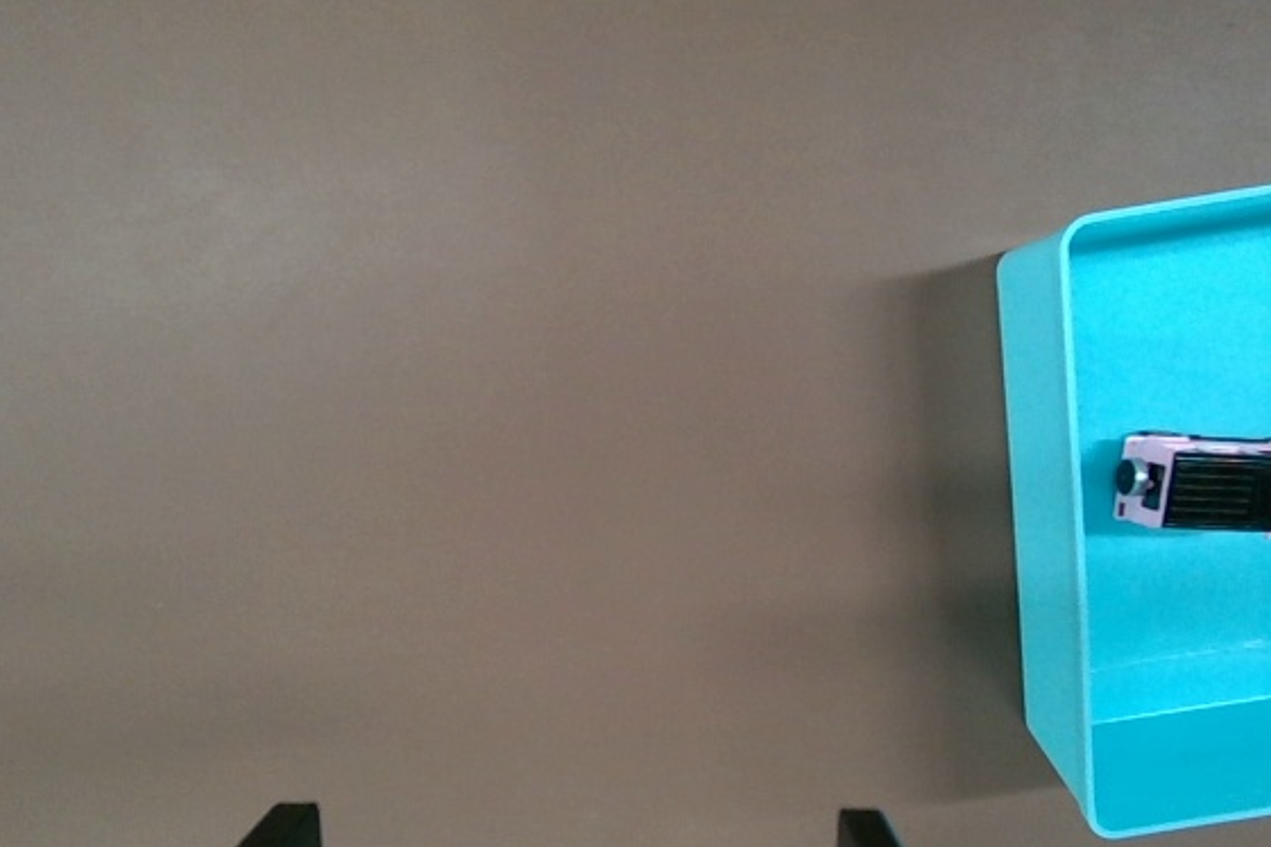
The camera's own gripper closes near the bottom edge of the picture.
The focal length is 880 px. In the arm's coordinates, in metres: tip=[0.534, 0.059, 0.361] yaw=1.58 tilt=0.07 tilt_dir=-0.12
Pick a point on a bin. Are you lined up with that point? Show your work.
Bin: at (1038, 531)
Spot straight below the gripper: (627, 494)
Offset right in the picture ≈ 0.230 m
Offset up in the picture ≈ -0.016 m
Picture right, in the arm's axes = (cos(yaw), sin(yaw)) = (cos(1.58), sin(1.58)) = (-0.009, 1.000)
Picture up, in the arm's axes = (-sin(yaw), cos(yaw)) = (-1.000, -0.009)
Move = offset right × picture right + offset up × picture up = 0.230 × (-0.009, 1.000) + (-0.016) × (-1.000, -0.009) = (0.014, 0.230) m
Goal = tip + move = (0.534, 0.059) + (0.014, 0.230) = (0.548, 0.289) m
Length of the move = √(0.014² + 0.230²) = 0.230 m
Lined up (within 0.02 m)? 0.230 ≥ 0.02, so no
